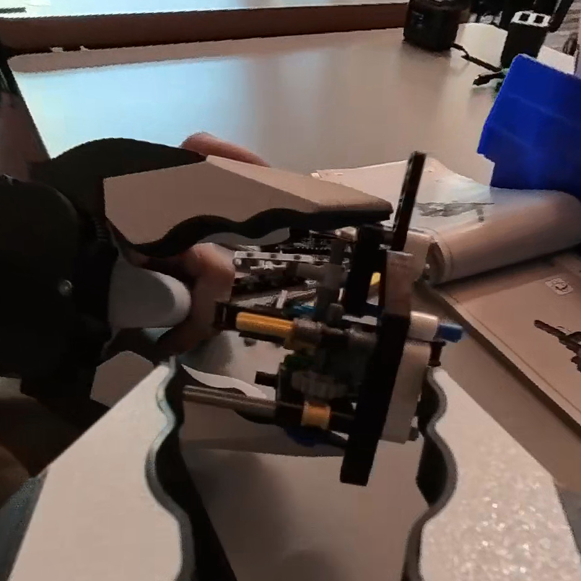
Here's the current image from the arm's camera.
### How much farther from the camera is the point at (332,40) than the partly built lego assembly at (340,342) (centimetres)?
by 70 cm

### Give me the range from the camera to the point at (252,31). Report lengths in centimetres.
The point at (252,31) sits about 85 cm away.

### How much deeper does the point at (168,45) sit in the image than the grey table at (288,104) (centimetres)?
Just about 19 cm.

